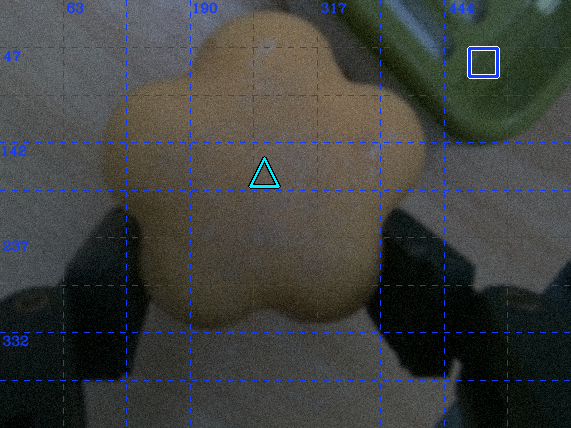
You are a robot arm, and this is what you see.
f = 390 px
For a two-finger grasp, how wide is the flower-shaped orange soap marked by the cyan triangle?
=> 2.4 in
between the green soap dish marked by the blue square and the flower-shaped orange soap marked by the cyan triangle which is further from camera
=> the green soap dish
